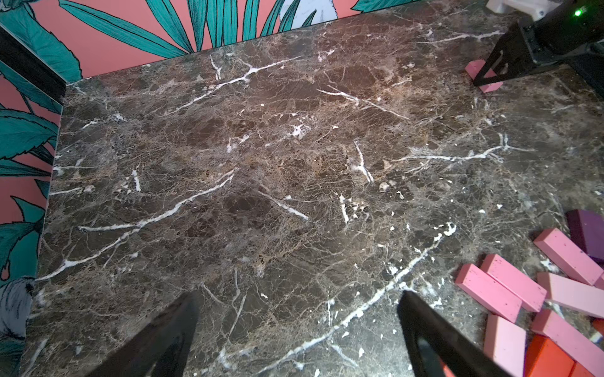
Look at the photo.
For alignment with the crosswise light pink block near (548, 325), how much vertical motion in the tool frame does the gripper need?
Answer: Estimate: 15.1 centimetres down.
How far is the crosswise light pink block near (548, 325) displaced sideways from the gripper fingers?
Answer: About 27.9 centimetres to the right.
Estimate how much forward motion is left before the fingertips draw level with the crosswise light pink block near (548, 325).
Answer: Estimated 8.0 centimetres.
